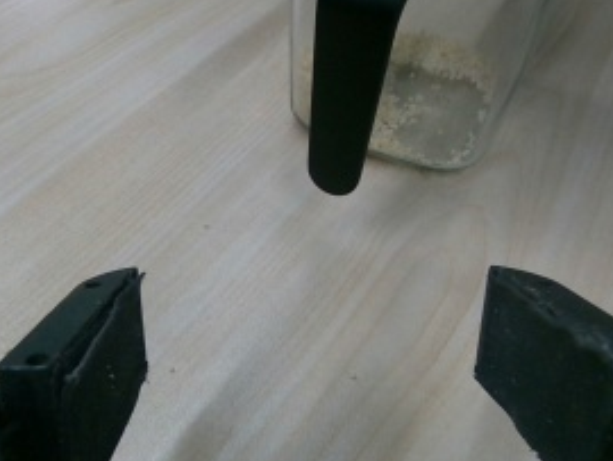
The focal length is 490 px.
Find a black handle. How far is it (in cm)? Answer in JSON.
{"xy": [359, 12], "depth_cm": 10.5}
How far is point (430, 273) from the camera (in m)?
0.149
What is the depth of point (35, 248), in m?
0.159
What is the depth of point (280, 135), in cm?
18.6
